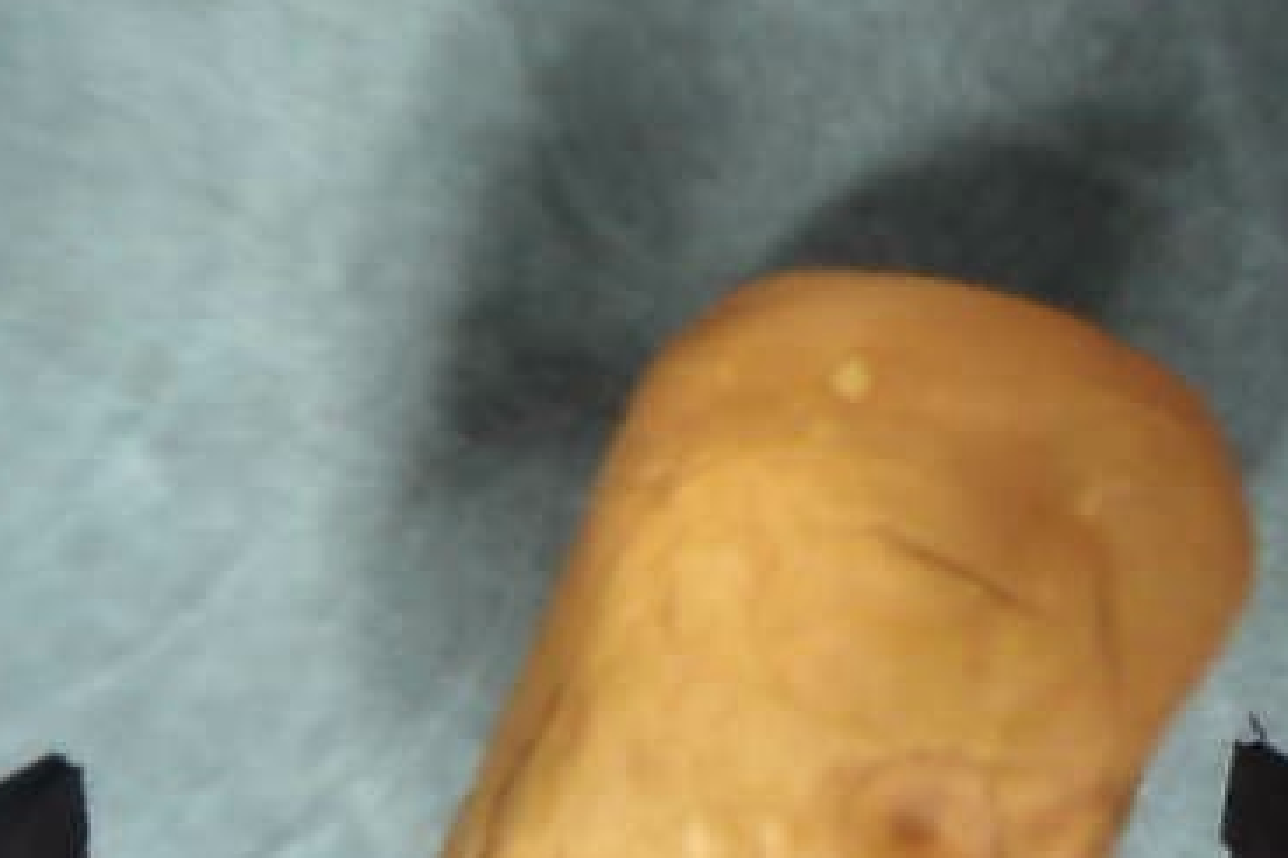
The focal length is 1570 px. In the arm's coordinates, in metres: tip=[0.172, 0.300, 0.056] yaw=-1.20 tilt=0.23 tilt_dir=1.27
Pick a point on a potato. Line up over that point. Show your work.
Potato: at (834, 779)
Spot straight below the gripper: (667, 805)
Gap right in the picture ~ 0.013 m
Gap up in the picture ~ 0.009 m
Picture right, in the arm's axes = (cos(yaw), sin(yaw)) = (cos(-1.20), sin(-1.20)) = (0.362, -0.932)
Picture up, in the arm's axes = (-sin(yaw), cos(yaw)) = (0.932, 0.362)
Move = gap right * picture right + gap up * picture up = 0.013 * (0.362, -0.932) + 0.009 * (0.932, 0.362) = (0.013, -0.009) m
Target = tip + move = (0.172, 0.300) + (0.013, -0.009) = (0.185, 0.291) m
Length of the move = sqrt(0.013**2 + (-0.009)**2) = 0.016 m
Lined up before moving (within 0.02 m)? 0.016 < 0.02, so yes
